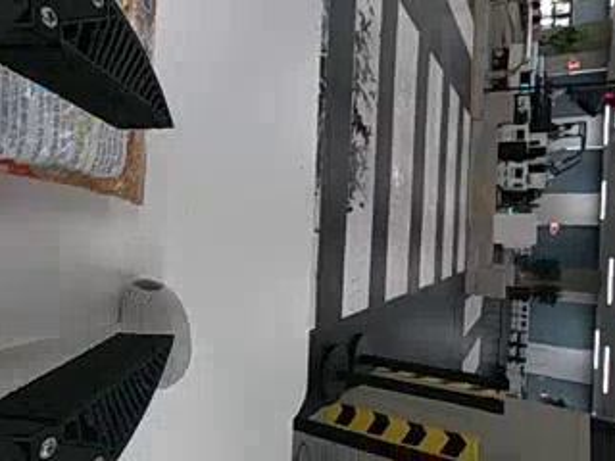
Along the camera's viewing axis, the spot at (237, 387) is 0.44 metres out.
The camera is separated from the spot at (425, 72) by 3.76 metres.
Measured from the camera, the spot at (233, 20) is 0.41 metres away.
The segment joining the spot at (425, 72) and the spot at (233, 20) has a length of 3.76 metres.
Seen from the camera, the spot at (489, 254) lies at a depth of 7.01 metres.
